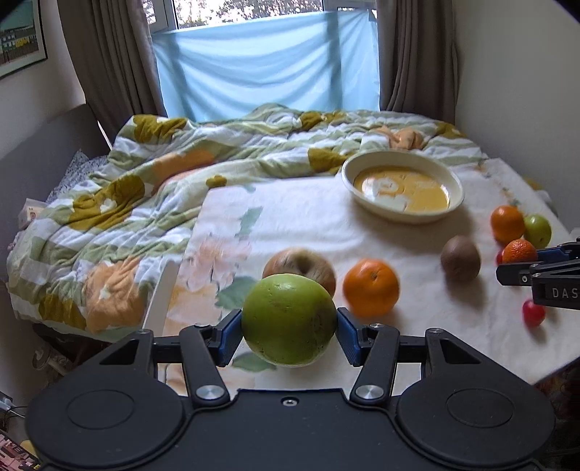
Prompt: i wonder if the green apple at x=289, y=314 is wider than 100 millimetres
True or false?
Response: False.

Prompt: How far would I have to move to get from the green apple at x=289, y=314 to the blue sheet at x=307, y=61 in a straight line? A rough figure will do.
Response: 1590 millimetres.

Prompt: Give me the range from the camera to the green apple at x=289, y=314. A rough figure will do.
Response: 119 millimetres.

